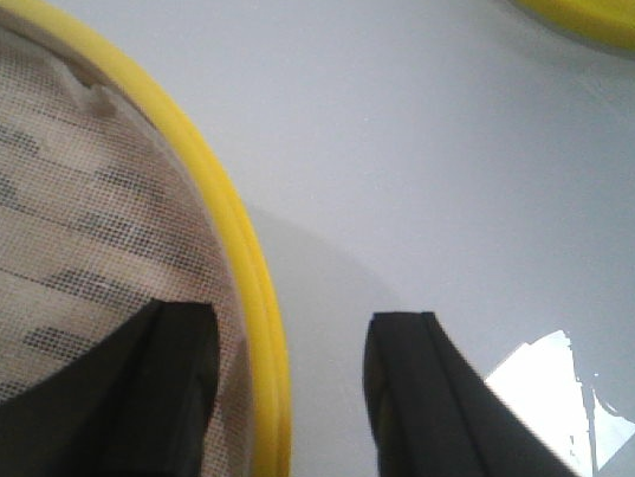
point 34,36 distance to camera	14 cm.
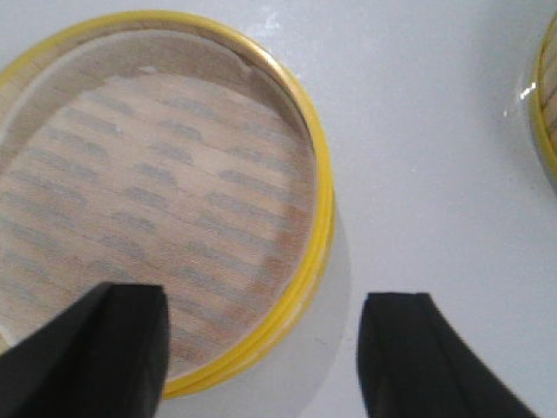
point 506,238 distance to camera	34 cm.
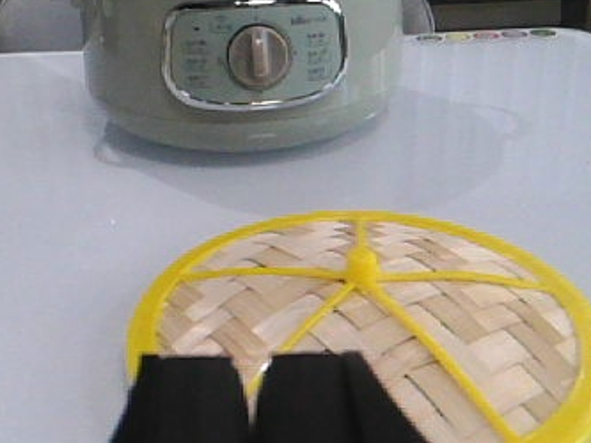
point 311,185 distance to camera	59 cm.
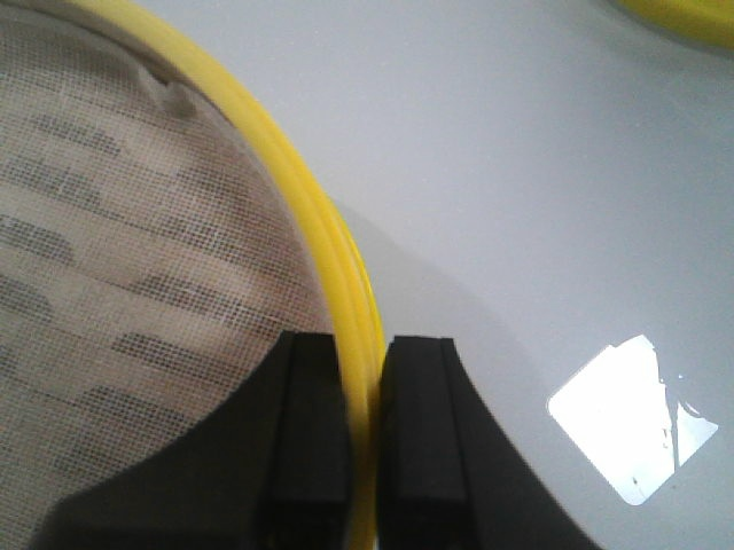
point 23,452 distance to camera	14 cm.
